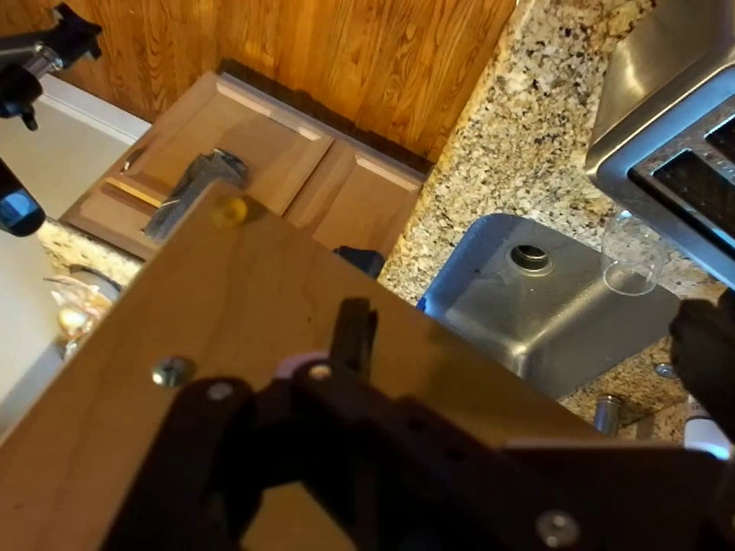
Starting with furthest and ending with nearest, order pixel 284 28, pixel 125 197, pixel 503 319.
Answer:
pixel 284 28, pixel 125 197, pixel 503 319

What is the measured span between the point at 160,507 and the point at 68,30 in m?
0.476

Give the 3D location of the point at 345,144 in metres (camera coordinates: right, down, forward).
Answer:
(-0.075, -0.472, 2.034)

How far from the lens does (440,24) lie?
5.685 ft

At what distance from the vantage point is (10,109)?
1.403ft

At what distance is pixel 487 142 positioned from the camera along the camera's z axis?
30.18 inches

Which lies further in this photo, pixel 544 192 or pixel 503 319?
pixel 503 319

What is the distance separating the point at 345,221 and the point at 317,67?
1.986 feet

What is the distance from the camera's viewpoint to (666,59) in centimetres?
44.4

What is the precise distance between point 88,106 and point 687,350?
9.273ft

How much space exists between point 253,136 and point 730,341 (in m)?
1.939

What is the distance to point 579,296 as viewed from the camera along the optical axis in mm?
1318

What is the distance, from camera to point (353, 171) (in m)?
1.979

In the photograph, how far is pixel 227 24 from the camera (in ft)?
6.716

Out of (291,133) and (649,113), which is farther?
(291,133)

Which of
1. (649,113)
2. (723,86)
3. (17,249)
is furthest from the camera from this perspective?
(17,249)

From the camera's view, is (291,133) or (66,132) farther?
(66,132)

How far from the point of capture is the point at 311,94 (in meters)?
2.148

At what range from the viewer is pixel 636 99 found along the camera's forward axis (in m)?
0.456

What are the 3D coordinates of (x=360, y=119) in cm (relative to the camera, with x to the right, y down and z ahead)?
(-2.2, -59.7, 215.2)

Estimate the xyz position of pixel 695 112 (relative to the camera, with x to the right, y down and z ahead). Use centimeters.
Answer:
(25.2, -12.6, 41.2)

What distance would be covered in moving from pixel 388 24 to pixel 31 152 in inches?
60.58

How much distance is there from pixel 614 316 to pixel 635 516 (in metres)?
1.181
